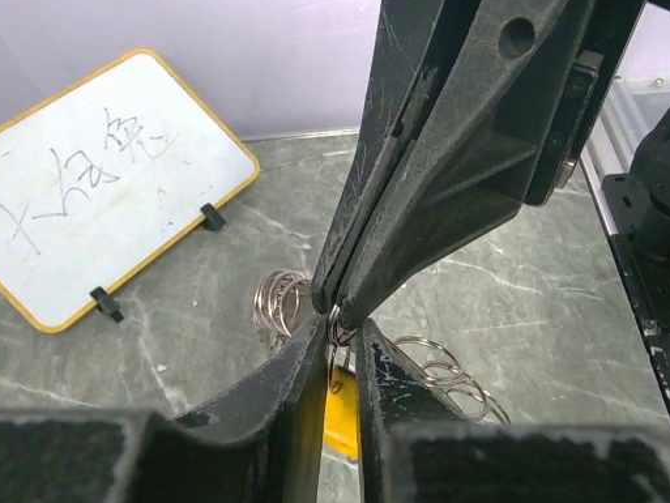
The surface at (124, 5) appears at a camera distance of 645 millimeters.
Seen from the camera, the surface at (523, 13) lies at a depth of 117 millimeters.
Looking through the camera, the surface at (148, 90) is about 621 millimeters away.
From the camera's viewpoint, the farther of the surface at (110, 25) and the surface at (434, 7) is the surface at (110, 25).
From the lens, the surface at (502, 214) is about 165 millimeters away.
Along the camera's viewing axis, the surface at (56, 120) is 581 millimeters out.
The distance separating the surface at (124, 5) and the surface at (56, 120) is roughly 176 millimeters.
